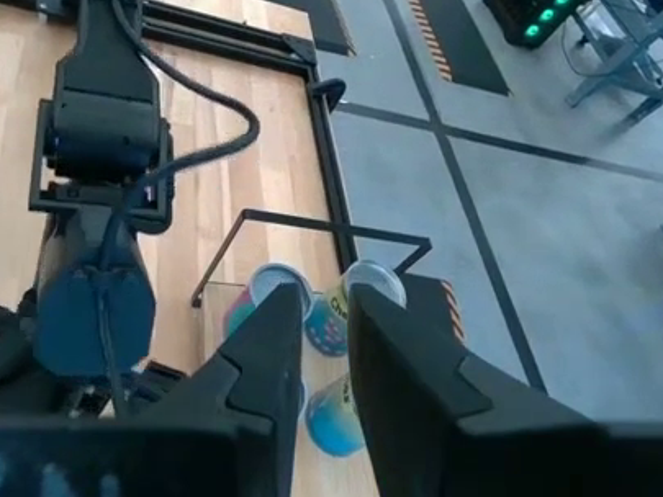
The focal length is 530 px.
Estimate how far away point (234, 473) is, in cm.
3.4
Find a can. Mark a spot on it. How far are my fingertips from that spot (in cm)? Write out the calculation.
Where the fingertips would meet: pixel (319, 307), depth ≈ 10.9 cm
Can: pixel (331, 417), depth ≈ 48.8 cm
Ahead = object depth - fingertip depth = 48.8 - 10.9 = 37.9 cm
Right of the fingertips ≈ 4.8 cm
Down from the fingertips ≈ 16.7 cm
Straight-line distance = √(ahead² + right² + down²) = √(37.9² + 4.8² + 16.7²) = 41.7 cm
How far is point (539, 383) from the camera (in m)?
1.854
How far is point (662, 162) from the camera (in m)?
3.171
